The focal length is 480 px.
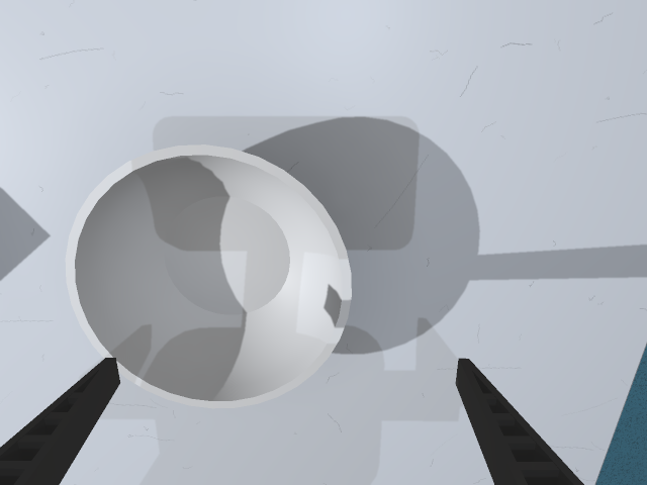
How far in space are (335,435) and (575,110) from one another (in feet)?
0.533

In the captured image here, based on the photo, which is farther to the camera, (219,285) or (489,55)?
(219,285)

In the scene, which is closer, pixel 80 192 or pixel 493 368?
pixel 80 192

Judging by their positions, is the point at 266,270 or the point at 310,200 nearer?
the point at 310,200

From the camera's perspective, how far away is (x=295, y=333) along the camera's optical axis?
7.05 inches

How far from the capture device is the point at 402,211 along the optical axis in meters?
0.180

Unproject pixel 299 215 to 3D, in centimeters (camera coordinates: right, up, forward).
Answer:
(-0.8, 0.9, 16.8)

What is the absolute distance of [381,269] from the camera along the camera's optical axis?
0.616 ft

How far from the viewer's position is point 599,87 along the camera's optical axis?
6.52 inches

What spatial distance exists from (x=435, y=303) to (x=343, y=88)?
90 millimetres

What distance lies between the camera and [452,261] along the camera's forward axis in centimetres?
18.6

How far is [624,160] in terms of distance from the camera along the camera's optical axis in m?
0.173

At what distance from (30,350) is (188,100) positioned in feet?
0.411

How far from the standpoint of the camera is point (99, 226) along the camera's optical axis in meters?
0.158

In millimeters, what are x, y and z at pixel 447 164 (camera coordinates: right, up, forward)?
(45, 28, 174)

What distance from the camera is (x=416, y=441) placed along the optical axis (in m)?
0.213

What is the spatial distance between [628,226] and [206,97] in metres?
0.163
